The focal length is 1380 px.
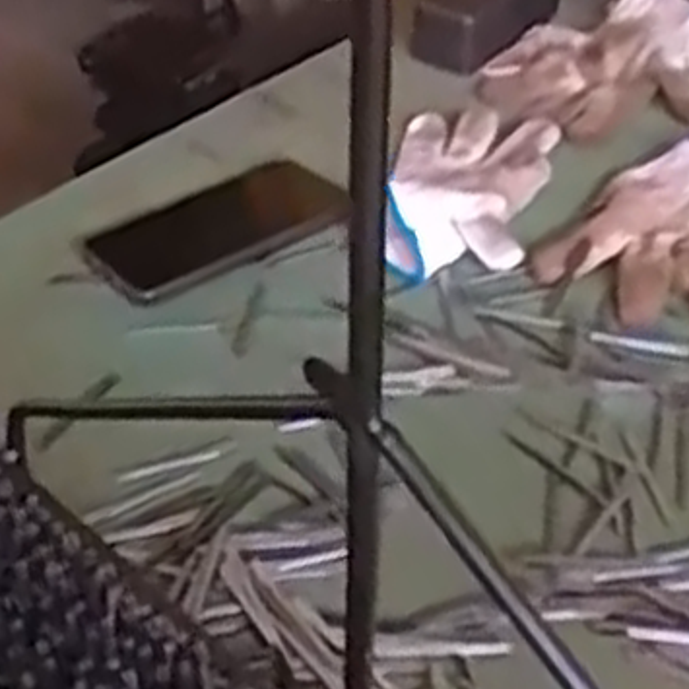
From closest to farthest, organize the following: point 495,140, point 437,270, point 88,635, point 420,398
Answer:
point 88,635, point 420,398, point 437,270, point 495,140

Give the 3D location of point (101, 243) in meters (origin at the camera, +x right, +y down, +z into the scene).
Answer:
(-0.148, -0.061, 0.835)

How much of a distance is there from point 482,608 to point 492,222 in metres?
0.29

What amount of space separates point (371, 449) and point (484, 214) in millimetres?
467

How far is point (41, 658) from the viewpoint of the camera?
50.9 cm

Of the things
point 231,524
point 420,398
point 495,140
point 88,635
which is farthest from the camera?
point 495,140

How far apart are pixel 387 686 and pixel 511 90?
1.725ft

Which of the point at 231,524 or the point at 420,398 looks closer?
the point at 231,524

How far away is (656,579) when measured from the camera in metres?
0.66

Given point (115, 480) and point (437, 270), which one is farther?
point (437, 270)

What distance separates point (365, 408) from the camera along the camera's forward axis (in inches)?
15.66

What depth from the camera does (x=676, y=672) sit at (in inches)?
24.38

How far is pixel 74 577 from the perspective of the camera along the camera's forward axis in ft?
1.77

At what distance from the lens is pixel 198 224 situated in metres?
0.85

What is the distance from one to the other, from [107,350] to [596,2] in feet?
1.75

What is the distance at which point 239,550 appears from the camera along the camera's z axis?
661mm

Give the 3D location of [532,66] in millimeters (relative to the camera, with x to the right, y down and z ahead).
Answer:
(138, -204, 1018)

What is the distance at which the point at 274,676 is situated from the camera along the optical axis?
24.13 inches

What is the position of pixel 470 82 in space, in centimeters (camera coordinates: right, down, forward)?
(9.3, -19.4, 102.5)

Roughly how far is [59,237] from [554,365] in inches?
12.61

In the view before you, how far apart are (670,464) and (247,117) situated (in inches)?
16.33

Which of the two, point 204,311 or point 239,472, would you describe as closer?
point 239,472

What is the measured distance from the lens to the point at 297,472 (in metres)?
0.71
